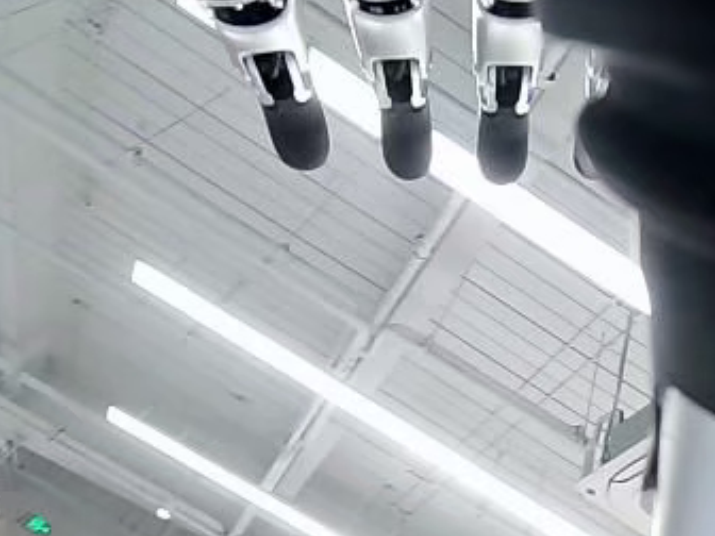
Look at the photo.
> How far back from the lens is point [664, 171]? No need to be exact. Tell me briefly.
That's 48 millimetres.
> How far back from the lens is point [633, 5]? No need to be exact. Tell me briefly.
That's 48 millimetres.
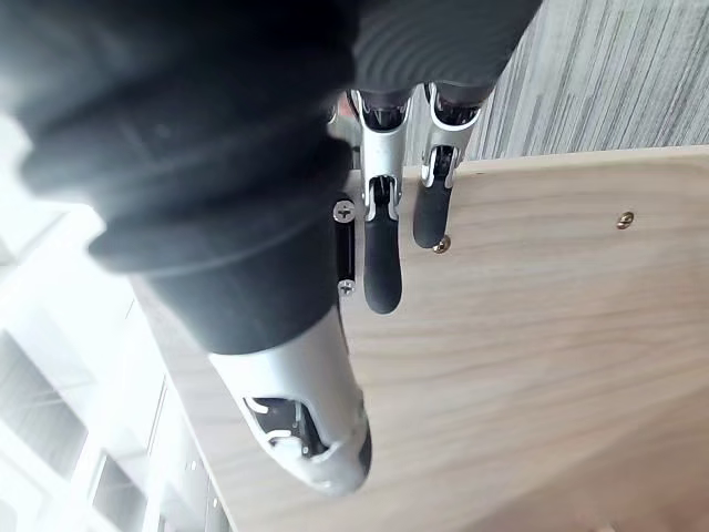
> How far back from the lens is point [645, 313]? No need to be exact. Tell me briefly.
That's 230 millimetres.
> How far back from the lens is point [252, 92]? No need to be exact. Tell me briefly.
That's 43 millimetres.
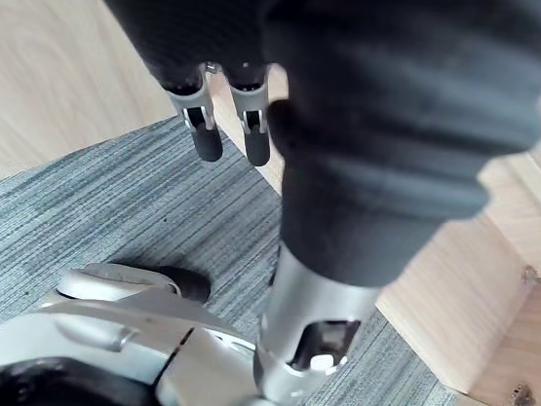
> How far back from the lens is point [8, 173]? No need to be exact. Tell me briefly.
That's 506 millimetres.
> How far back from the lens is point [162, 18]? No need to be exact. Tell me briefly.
That's 69 millimetres.
